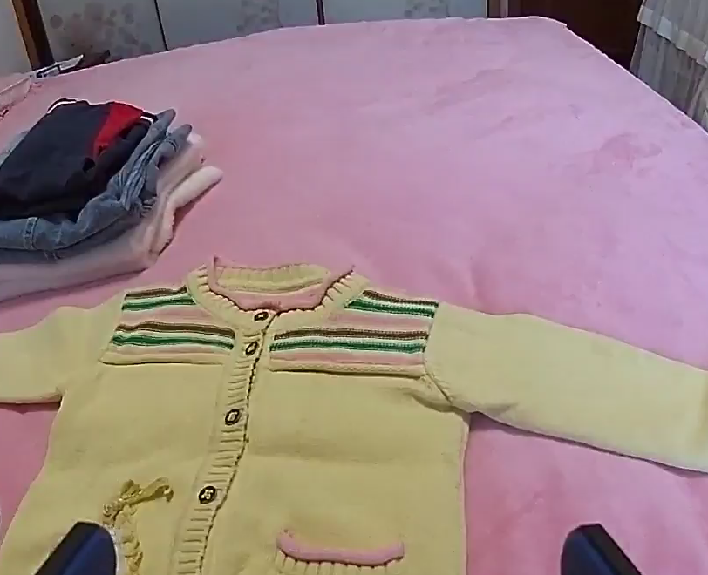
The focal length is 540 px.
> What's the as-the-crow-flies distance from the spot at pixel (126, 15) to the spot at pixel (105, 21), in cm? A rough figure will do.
They're about 11 centimetres apart.
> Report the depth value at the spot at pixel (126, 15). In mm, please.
2067 millimetres.
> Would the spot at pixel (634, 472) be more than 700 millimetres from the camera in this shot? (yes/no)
no
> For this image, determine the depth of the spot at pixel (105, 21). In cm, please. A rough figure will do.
Its depth is about 208 centimetres.
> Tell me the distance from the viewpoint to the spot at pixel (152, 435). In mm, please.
It's about 360 millimetres away.
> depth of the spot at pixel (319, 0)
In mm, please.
Close to 2035 millimetres.
